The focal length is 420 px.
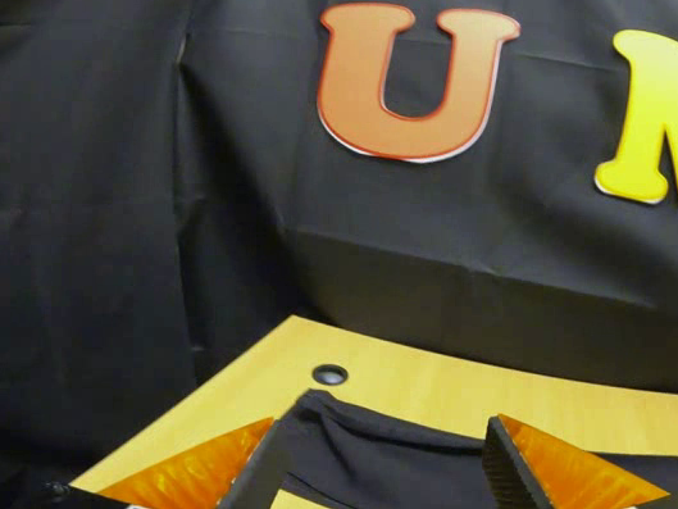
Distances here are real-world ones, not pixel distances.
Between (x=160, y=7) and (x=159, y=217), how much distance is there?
46.1 centimetres

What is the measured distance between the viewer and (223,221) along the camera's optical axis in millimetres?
755

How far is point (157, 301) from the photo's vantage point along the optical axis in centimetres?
75.2

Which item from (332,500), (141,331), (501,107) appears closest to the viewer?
(332,500)

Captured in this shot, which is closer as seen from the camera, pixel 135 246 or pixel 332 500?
pixel 332 500

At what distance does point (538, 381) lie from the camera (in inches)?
22.49

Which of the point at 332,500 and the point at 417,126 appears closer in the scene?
the point at 332,500

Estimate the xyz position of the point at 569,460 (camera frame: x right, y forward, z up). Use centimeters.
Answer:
(6.6, 9.2, -7.0)

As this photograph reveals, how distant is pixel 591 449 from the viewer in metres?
0.400

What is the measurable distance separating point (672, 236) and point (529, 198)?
23.2 cm

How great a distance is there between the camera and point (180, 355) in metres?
0.804

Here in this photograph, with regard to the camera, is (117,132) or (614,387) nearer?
(614,387)

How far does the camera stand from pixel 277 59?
2.062 feet

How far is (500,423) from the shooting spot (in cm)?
12.5

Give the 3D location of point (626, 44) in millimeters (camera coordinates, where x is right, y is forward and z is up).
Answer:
(394, 405, 353)

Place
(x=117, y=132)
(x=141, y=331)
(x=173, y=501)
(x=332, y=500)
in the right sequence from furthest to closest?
(x=141, y=331) > (x=117, y=132) > (x=332, y=500) > (x=173, y=501)

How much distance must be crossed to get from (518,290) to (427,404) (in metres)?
0.235

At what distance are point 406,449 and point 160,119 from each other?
0.718 meters

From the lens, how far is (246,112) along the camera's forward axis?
26.07 inches

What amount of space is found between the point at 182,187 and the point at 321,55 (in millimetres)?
369

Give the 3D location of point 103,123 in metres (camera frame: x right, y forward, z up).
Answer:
(-0.421, 0.600, 0.257)

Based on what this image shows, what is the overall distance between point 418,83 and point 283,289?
47.1cm

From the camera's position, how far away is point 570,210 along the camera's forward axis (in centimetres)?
50.8
